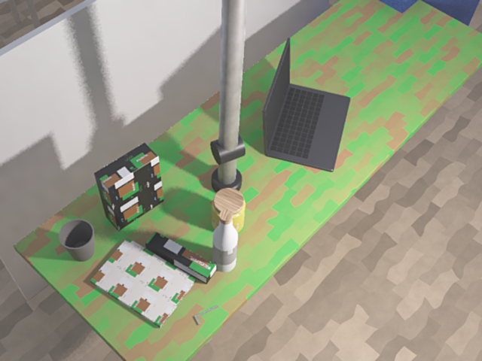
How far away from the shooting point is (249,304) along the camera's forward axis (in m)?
2.146

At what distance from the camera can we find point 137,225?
1.607 meters

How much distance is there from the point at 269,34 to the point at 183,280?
1.176 m

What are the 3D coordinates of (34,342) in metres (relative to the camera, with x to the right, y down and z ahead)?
(-0.702, 0.551, 2.034)

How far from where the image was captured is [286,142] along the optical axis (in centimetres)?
177.4

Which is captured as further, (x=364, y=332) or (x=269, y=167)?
(x=364, y=332)

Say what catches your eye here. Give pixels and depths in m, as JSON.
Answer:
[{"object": "box", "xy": [130, 186], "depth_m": 1.488}, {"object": "book", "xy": [143, 282], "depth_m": 1.498}]

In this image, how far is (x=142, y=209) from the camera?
160.3 centimetres

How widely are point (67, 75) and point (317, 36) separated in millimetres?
892

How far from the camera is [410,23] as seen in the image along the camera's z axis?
2.125 m

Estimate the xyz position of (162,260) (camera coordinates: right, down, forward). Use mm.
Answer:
(-202, 206, 1535)

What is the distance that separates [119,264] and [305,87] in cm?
82.0

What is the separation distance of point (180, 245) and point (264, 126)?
40.2cm

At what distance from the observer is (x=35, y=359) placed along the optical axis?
78.76 inches

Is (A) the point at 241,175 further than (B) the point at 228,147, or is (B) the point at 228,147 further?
(A) the point at 241,175

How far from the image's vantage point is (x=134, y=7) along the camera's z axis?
1640mm

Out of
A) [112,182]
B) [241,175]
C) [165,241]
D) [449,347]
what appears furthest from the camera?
[449,347]

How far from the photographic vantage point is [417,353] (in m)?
2.067
